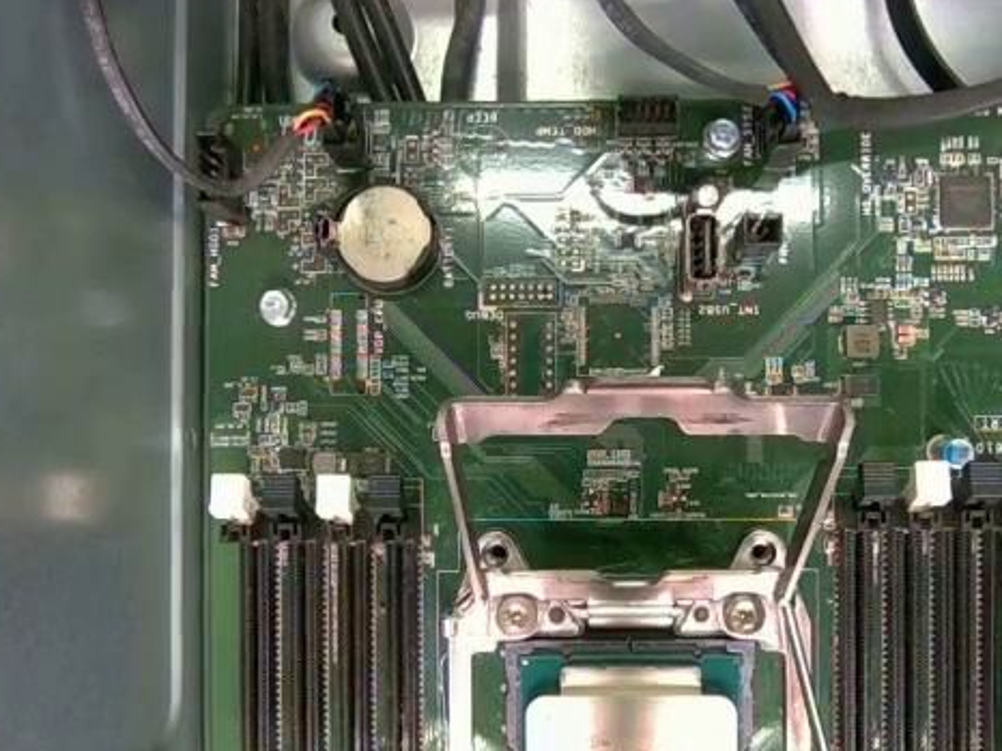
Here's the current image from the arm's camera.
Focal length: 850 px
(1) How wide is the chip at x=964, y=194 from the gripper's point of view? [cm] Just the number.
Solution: 1.1
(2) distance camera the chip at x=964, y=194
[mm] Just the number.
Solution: 179
